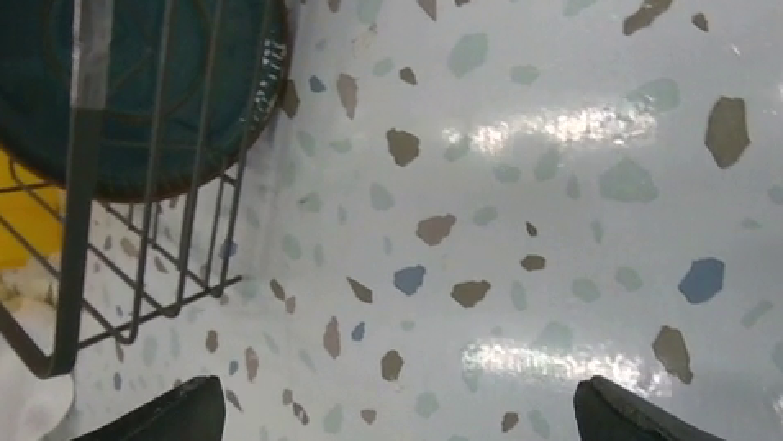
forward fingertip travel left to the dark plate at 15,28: 15.7cm
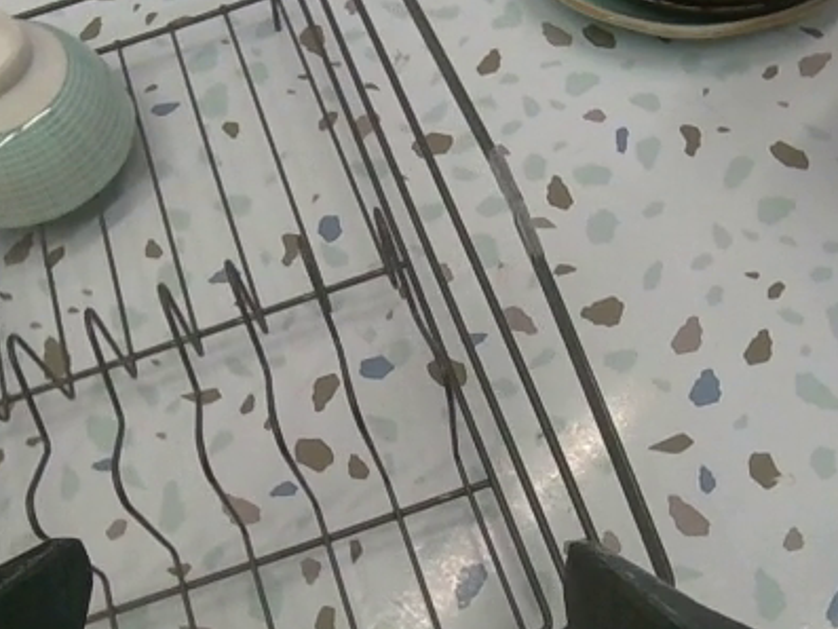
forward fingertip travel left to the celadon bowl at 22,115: 27.2cm
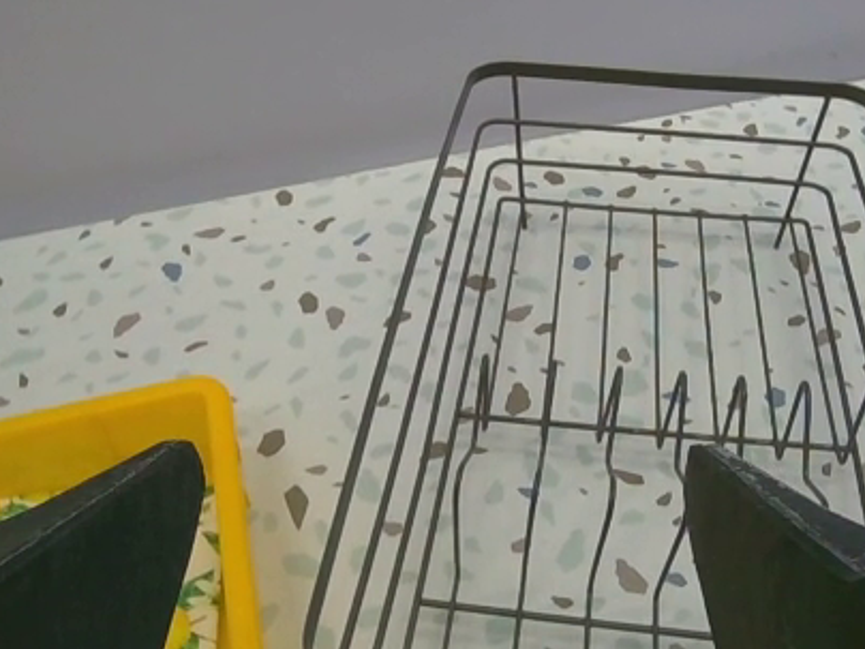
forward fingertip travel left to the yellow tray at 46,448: 14.7cm
